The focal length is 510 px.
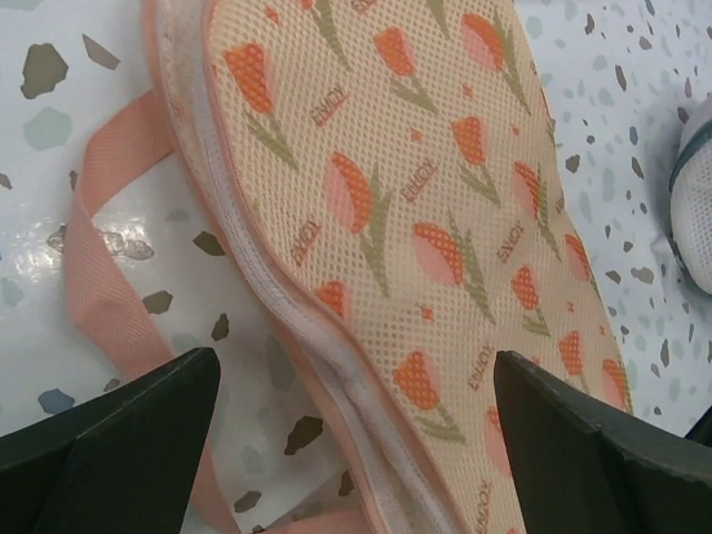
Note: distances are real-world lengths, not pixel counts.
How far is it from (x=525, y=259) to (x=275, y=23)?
143 mm

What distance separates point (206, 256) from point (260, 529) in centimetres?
10.3

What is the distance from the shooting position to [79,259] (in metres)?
0.161

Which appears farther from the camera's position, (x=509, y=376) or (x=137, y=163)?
(x=137, y=163)

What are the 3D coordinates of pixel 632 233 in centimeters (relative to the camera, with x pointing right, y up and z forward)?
(20.0, 2.4, 35.2)

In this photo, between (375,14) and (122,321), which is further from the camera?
(375,14)

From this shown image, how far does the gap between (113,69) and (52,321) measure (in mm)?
90

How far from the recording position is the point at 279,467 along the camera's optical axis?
192 mm

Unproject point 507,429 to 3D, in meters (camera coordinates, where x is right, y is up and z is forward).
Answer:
(0.040, -0.043, 0.130)

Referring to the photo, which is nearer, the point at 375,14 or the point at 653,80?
the point at 375,14

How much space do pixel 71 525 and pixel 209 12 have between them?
5.58 inches

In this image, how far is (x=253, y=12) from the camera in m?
0.168

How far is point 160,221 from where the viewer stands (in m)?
0.184

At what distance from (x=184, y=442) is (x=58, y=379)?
0.213ft

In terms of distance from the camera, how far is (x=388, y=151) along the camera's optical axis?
201 mm

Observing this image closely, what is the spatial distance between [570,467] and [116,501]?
0.268 ft

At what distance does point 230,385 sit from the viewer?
0.616 ft

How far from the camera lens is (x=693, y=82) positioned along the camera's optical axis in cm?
44.6

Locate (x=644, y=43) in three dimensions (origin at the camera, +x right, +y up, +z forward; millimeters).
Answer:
(239, 185, 404)

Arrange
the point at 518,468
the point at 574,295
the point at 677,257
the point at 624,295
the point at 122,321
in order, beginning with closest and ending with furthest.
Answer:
the point at 518,468, the point at 122,321, the point at 574,295, the point at 624,295, the point at 677,257

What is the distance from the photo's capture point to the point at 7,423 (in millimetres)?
152

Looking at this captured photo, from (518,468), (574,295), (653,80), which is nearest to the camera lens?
(518,468)

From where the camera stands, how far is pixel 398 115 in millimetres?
206
